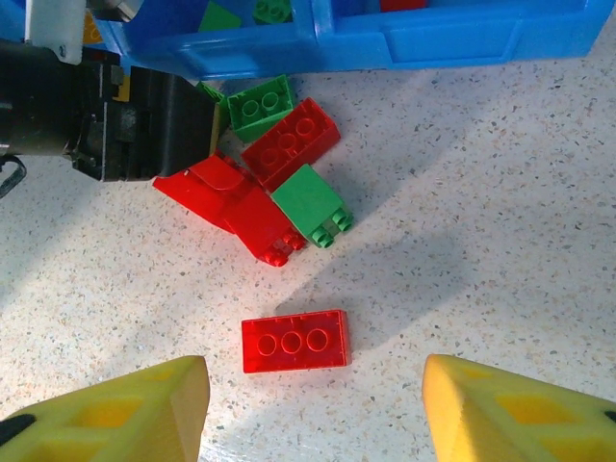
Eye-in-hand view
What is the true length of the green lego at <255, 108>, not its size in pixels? 4.9 centimetres
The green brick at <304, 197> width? 3.2 centimetres
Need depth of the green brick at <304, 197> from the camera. 23.3 centimetres
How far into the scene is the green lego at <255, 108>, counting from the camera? 28.1 centimetres
